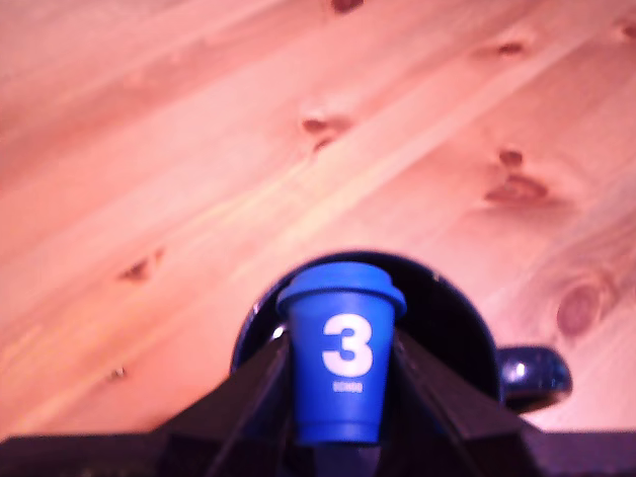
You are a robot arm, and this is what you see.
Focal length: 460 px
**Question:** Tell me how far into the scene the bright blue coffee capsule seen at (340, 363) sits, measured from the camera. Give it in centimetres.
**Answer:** 10.6 cm

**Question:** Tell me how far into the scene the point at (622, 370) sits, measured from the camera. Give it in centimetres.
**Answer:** 23.3 cm

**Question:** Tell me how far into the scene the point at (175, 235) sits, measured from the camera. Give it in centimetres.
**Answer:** 26.8 cm

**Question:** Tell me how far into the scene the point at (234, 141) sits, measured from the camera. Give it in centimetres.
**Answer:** 30.4 cm

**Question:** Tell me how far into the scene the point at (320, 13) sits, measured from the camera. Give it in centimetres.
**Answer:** 37.3 cm

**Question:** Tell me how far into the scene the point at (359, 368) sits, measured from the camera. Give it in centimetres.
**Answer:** 10.6 cm

